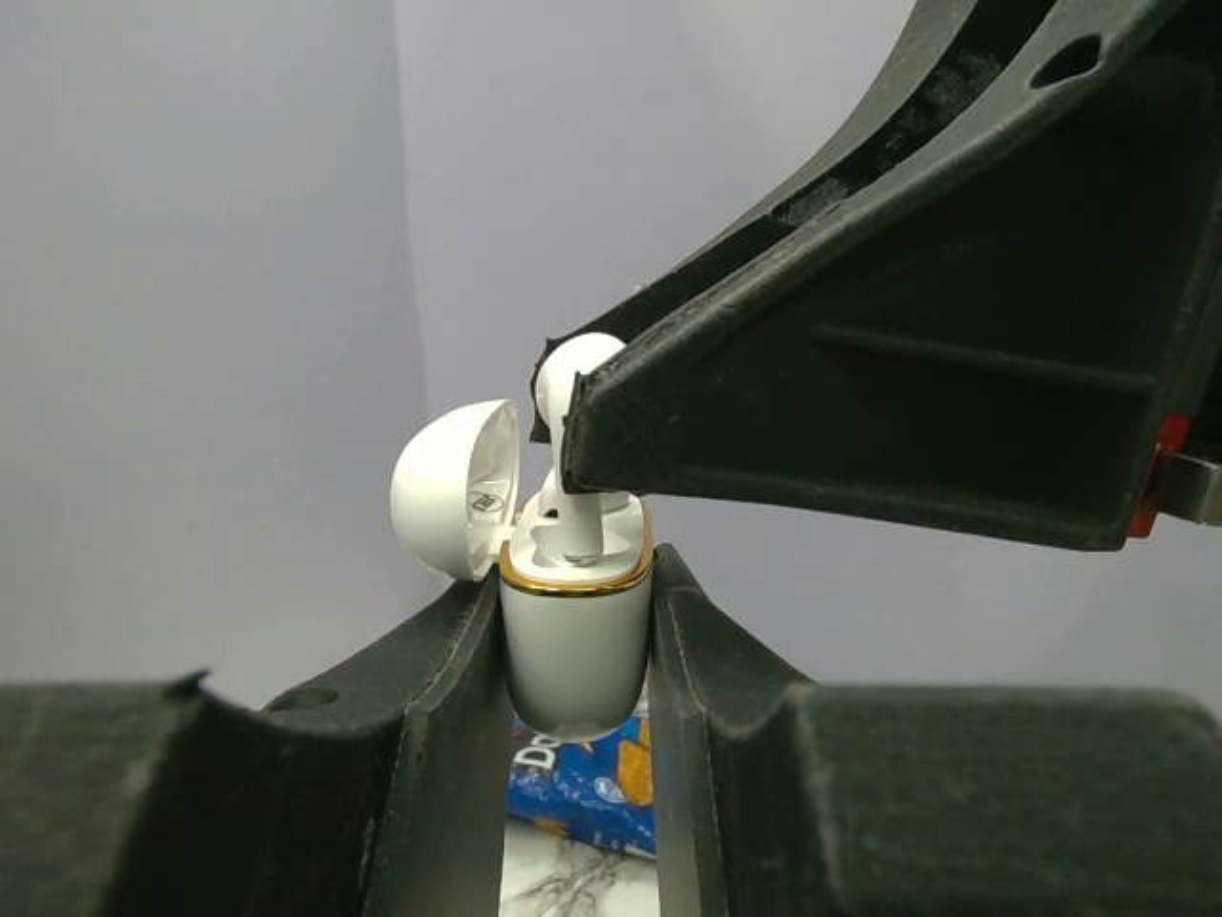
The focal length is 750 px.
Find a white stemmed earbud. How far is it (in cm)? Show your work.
Pixel: (575, 558)
Edges: (426, 563), (649, 527)
Span in pixels = sqrt((649 - 426)**2 + (563 - 527)**2) = 226 px
True span ~ 3.6 cm
Distance from the camera = focal length * true span / span in pixels = 750 * 3.6 / 226 = 11.9 cm
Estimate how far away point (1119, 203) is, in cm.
10.5
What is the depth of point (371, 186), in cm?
79.8
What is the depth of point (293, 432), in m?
0.746
